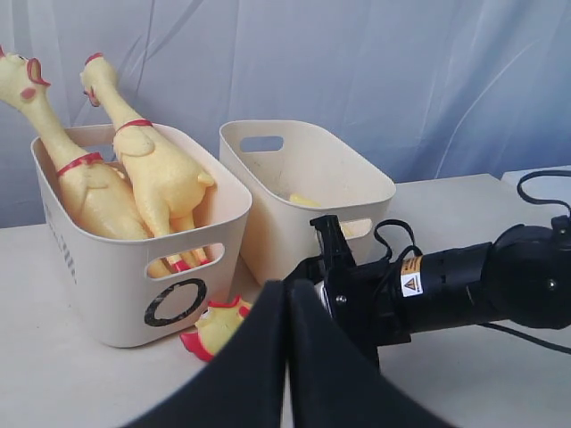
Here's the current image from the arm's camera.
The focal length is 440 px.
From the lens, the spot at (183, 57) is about 70 cm away.
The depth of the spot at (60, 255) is 48 cm.
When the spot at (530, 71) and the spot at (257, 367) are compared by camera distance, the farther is the spot at (530, 71).
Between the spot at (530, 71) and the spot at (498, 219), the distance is 44 cm.
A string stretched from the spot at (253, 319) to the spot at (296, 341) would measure 1 cm.
